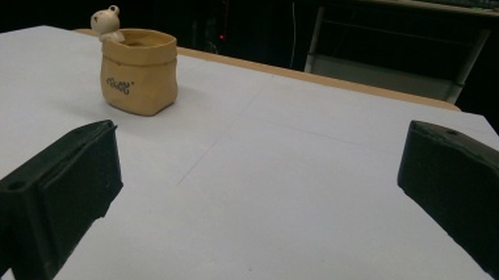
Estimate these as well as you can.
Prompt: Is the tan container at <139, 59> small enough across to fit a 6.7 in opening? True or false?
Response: true

